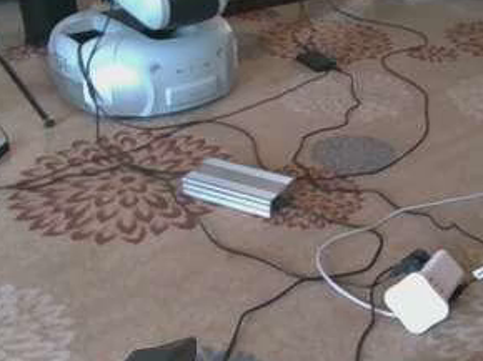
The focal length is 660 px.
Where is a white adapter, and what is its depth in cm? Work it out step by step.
Location: (418, 298)
Edges: (414, 273), (446, 315)
Size in the image = sqrt((446 - 414)**2 + (315 - 273)**2) = 53 px
Actual size ~ 9.7 cm
Distance = focal length * actual size / size in the image = 660 * 9.7 / 53 = 120.8 cm
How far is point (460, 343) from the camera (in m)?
1.229
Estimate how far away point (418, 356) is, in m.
1.197
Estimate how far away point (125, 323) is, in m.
1.250
